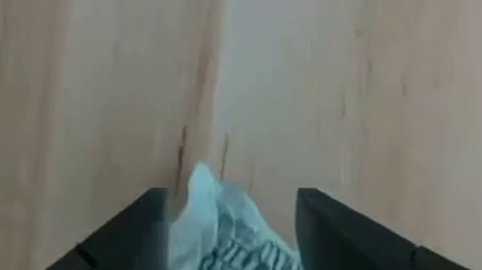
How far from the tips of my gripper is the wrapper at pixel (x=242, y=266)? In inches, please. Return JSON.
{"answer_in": 0.9}
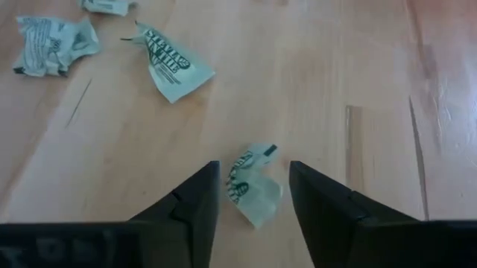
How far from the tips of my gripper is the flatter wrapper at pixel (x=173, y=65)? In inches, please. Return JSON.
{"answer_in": 3.6}
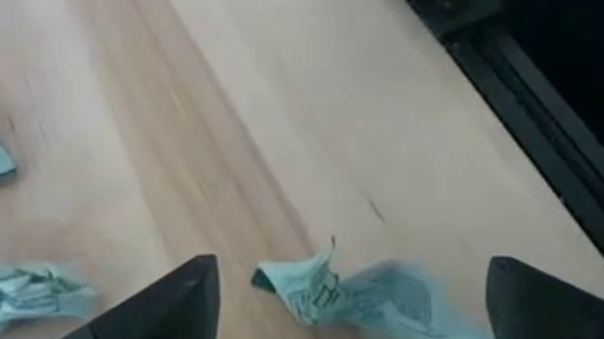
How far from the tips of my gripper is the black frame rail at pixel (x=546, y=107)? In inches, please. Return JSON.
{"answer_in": 3.4}
